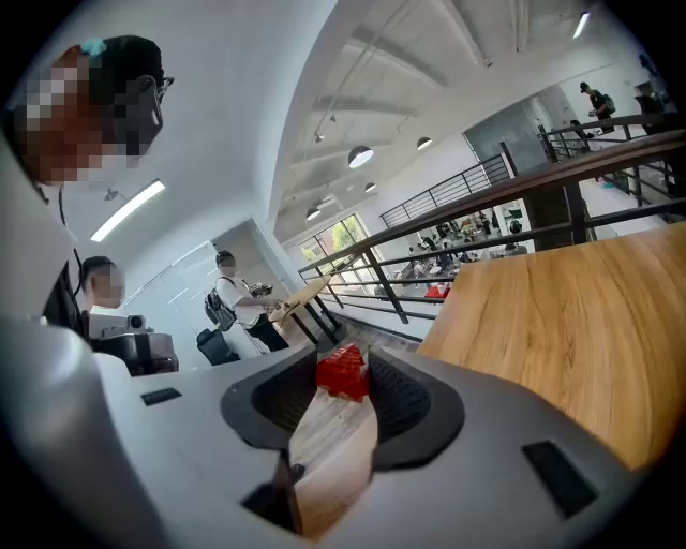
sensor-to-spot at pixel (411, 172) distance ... 446 centimeters
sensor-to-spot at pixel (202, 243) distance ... 195 centimeters
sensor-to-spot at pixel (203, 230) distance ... 196 centimeters
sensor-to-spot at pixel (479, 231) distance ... 508 centimeters
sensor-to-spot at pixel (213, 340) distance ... 186 centimeters
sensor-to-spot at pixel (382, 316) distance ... 159 centimeters
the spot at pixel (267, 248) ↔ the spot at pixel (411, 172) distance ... 481 centimeters
